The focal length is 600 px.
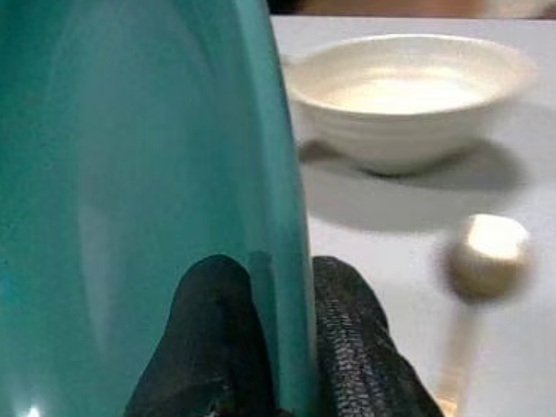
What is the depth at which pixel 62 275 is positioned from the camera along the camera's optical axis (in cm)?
17.7

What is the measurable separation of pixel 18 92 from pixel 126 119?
56 mm

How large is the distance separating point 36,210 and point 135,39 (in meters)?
0.08

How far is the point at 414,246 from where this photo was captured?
32.4 centimetres

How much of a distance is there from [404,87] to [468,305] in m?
0.21

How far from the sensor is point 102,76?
0.14 meters

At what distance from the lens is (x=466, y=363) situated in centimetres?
25.3

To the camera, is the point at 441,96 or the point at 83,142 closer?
the point at 83,142

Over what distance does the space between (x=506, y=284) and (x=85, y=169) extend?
209 mm

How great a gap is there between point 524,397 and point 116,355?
16.1 cm

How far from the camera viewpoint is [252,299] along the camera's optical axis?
7.6 cm

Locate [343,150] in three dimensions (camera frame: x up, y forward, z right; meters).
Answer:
(0.035, 0.375, 0.039)

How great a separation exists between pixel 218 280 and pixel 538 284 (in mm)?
246

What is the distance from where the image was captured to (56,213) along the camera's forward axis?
0.17 metres

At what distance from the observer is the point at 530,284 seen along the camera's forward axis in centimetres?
28.9

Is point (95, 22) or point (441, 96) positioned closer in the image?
point (95, 22)

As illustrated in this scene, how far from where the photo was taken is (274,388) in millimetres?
65

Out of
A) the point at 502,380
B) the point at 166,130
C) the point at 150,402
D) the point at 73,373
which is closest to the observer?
the point at 150,402

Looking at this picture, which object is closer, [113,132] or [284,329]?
[284,329]

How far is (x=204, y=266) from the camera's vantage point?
0.09 meters

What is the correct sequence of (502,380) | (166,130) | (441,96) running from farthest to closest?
(441,96), (502,380), (166,130)

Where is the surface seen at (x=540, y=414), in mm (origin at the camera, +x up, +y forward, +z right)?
(-76, 230, 96)

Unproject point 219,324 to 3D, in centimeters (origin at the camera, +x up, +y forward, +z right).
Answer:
(-1.3, 7.0, -0.7)
